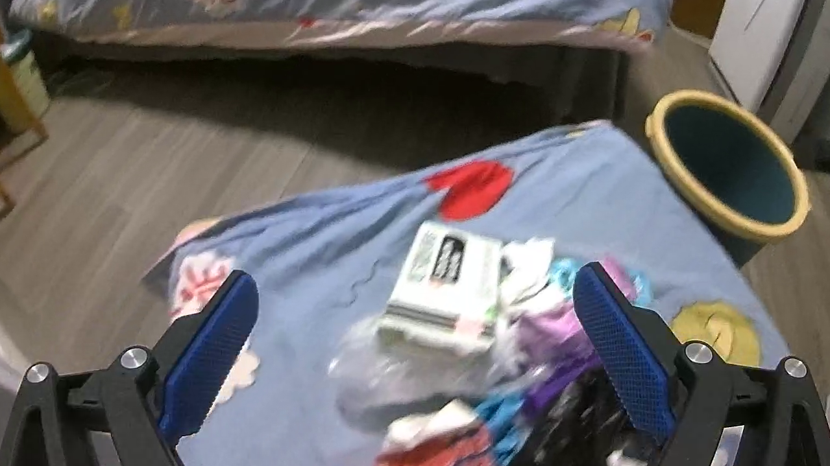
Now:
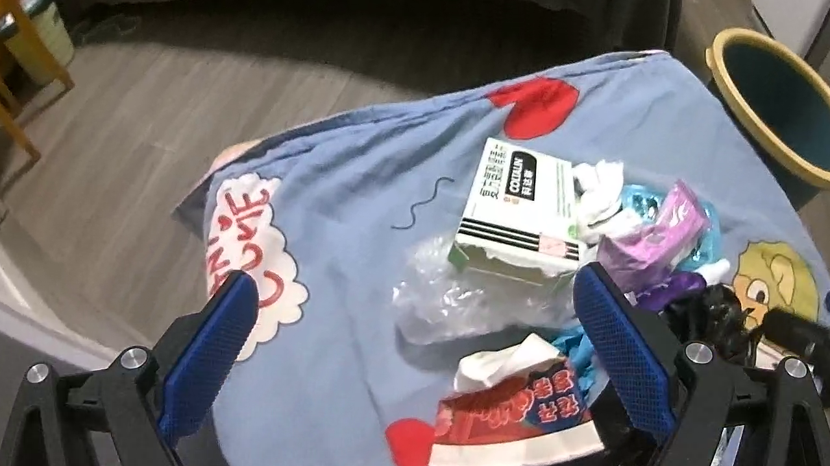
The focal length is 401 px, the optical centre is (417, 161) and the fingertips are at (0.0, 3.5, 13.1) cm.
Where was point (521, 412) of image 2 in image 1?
out of view
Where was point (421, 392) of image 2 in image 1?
[360, 449]
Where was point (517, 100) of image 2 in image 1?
[453, 183]
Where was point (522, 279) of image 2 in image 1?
[439, 355]
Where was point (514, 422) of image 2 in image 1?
out of view
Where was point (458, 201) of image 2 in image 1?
[392, 281]
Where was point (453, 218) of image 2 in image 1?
[389, 296]
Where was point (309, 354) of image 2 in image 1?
[262, 414]
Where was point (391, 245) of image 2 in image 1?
[333, 320]
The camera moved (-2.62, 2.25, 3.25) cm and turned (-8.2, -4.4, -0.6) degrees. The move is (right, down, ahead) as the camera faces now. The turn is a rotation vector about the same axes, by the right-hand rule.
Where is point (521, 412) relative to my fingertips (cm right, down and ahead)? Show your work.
Same point in image 1: out of view, so can't triangulate
Estimated depth ≈ 18.1 cm
Right of the camera ≈ 5.6 cm
Down from the camera ≈ 13.7 cm
Offset = (right, down, depth) - fingertips = (5.6, 13.7, 18.1) - (0.0, 3.5, 13.1) = (5.6, 10.2, 5.0) cm
Between the fingers? no
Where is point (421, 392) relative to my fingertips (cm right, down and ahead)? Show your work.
Same point in image 1: (360, 449)
Lens distortion: too large to triangulate
Estimated depth ≈ 21.8 cm
Right of the camera ≈ 0.2 cm
Down from the camera ≈ 14.3 cm
Offset = (right, down, depth) - fingertips = (0.2, 14.3, 21.8) - (0.0, 3.5, 13.1) = (0.2, 10.8, 8.7) cm
Between the fingers? no
